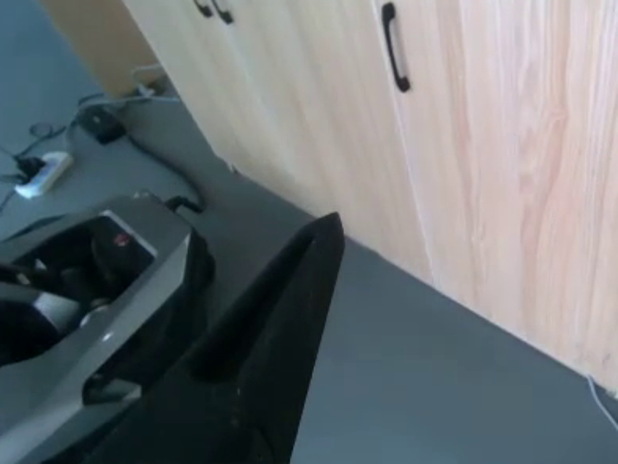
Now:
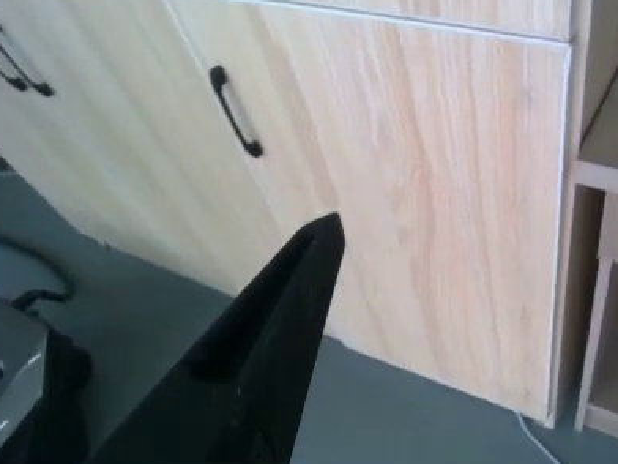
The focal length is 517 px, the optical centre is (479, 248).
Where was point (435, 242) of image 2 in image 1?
[554, 191]
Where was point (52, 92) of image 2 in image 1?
[232, 20]
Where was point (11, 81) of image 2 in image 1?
[201, 8]
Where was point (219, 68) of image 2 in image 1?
[391, 4]
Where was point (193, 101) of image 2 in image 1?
[358, 36]
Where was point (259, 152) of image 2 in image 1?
[407, 87]
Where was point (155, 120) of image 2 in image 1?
[317, 51]
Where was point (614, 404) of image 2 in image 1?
out of view
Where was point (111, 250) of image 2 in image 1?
[238, 176]
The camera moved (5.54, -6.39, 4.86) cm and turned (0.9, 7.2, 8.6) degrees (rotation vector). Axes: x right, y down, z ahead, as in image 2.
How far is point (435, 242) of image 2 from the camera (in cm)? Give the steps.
Same point in image 1: (554, 191)
Lens distortion: small
With the camera's turn undone = (554, 191) rotated by (-0.9, -7.2, -8.6) degrees = (480, 194)
Shift in y = 194 − 242 = -48 px
Pixels from centre = 194 − 248 = -54 px
Depth = (focal length × move down − pixels from centre × move ahead) ÷ shift = (517 × (-6.39) − (-54) × 4.86) ÷ (-48) = (-3303.63 − (-262.44)) ÷ (-48) = -3041.19 ÷ (-48) = 63.4 cm
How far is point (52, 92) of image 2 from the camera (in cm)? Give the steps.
Same point in image 1: (232, 20)
Lens distortion: small
With the camera's turn undone = (232, 20) rotated by (-0.9, -7.2, -8.6) degrees = (115, 60)
Shift in x = 115 − 52 = 63 px
Pixels from centre = 115 − 479 = -364 px
Depth = (focal length × move right − pixels from centre × move ahead) ÷ shift = (517 × 5.54 − (-364) × 4.86) ÷ 63 = (2864.18 − (-1769.04)) ÷ 63 = 4633.22 ÷ 63 = 73.5 cm
